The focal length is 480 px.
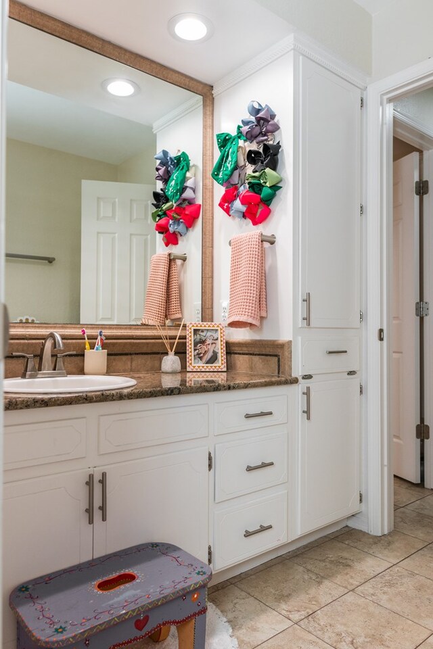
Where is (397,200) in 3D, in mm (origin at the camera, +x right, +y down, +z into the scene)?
(1250, -857, 3340)

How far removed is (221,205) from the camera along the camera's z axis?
2.48 m

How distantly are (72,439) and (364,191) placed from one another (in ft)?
6.17

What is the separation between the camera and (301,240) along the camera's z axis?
7.17 feet

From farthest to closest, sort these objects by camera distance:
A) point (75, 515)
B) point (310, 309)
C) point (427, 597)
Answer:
1. point (310, 309)
2. point (427, 597)
3. point (75, 515)

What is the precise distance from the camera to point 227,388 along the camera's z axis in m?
1.84

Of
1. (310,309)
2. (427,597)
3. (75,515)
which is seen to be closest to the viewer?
(75,515)

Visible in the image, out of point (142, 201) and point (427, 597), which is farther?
point (142, 201)

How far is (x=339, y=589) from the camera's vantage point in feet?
6.21

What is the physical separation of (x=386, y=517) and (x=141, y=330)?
1539mm

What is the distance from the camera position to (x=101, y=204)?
2213 mm

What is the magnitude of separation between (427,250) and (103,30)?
7.56ft

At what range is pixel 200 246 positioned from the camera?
2.58 meters

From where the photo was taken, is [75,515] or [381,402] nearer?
[75,515]

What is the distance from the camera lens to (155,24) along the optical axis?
212 cm

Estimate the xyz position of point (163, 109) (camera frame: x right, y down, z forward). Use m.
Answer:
(-0.27, -1.08, 2.43)

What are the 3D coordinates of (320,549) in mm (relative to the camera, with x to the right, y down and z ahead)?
(480, 1043, 2236)

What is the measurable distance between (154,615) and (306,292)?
1.42 meters

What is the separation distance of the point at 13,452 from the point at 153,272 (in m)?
1.23

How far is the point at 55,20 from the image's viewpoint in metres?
2.07

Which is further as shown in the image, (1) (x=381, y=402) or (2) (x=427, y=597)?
(1) (x=381, y=402)

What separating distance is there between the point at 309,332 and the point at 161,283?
751mm

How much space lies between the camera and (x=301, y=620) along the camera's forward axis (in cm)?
169
